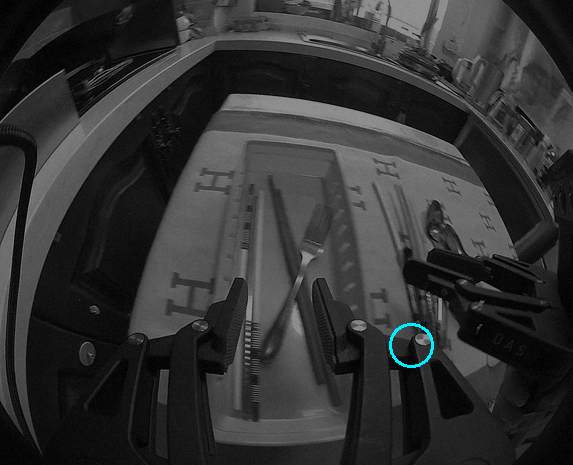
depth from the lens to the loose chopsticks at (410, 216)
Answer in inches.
10.8 inches.
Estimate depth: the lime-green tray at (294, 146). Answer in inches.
10.3 inches.
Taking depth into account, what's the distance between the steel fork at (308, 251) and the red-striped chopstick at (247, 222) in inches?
2.8 inches.
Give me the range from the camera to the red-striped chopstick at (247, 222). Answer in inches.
9.1 inches.
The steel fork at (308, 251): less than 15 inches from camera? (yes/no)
Yes.
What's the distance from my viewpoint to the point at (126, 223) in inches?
12.1 inches.
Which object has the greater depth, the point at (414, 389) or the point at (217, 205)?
The point at (217, 205).
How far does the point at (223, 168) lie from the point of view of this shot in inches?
11.2 inches.
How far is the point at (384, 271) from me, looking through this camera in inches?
8.8 inches.
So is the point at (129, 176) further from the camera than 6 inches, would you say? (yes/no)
Yes.
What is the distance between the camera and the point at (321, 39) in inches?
32.0 inches.
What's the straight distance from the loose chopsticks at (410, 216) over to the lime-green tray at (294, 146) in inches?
7.4 inches.
